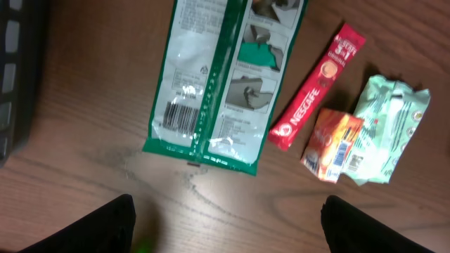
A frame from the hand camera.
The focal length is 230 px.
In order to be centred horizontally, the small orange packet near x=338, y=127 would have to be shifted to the left.
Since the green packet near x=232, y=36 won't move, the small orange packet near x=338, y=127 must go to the left in the image to meet it.
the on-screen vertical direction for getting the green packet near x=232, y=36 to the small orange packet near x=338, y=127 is down
